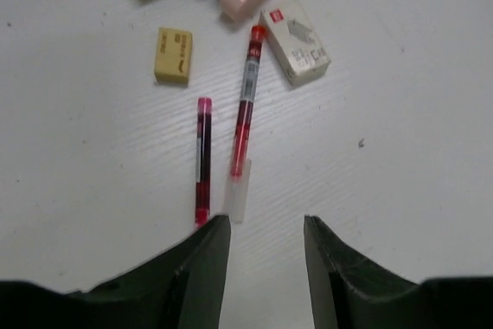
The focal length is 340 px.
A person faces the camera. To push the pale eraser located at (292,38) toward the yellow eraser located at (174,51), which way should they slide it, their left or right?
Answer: right
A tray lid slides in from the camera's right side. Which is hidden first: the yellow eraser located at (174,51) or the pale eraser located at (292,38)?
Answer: the pale eraser
